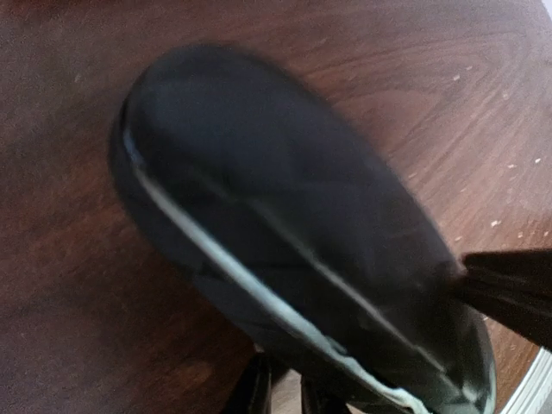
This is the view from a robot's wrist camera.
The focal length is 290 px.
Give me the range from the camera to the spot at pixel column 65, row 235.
Around 7.4 centimeters.
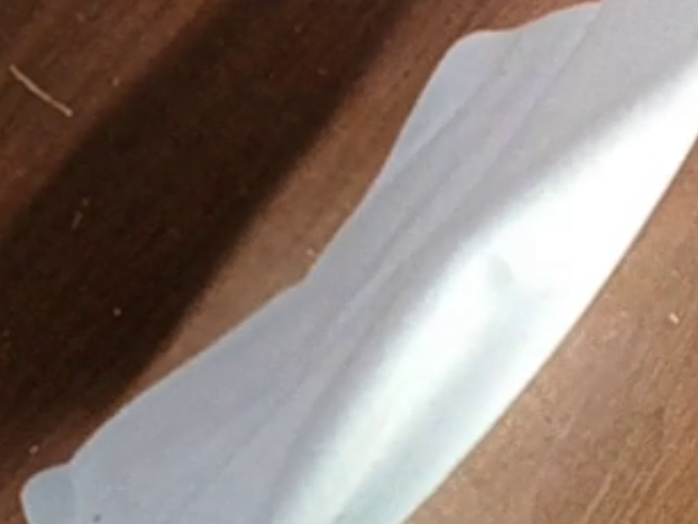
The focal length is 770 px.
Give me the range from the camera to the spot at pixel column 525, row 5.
Around 20.3 centimeters.
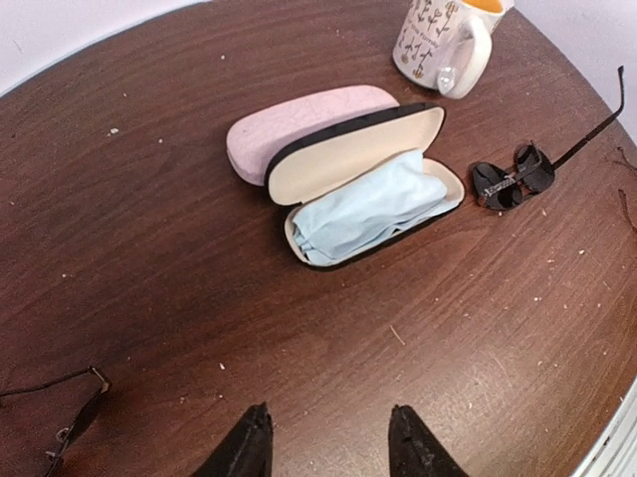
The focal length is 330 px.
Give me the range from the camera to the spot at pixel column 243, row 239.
Around 25.1 centimeters.
